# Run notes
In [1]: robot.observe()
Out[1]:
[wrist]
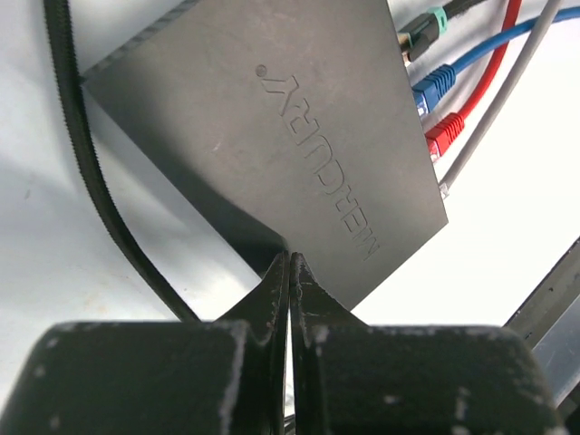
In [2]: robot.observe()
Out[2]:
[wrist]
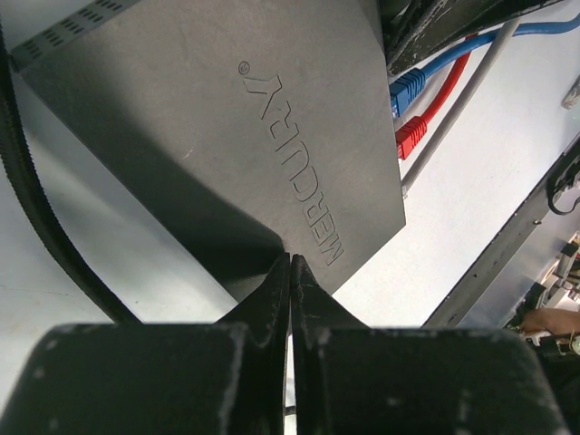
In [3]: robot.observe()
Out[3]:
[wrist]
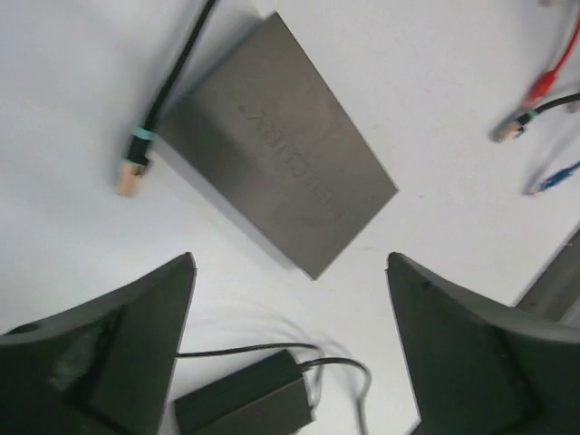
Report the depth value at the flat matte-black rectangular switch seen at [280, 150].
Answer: 9.2 inches
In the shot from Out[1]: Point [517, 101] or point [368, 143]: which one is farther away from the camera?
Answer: Point [517, 101]
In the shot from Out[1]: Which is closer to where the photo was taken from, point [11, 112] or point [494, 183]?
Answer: Point [11, 112]
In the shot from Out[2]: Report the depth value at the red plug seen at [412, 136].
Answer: 7.4 inches
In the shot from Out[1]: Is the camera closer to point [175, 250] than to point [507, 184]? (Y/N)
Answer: Y
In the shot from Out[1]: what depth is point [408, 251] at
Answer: 7.8 inches
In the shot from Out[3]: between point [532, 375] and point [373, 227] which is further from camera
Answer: Point [373, 227]
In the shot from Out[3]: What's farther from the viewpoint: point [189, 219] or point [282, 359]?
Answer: Point [282, 359]
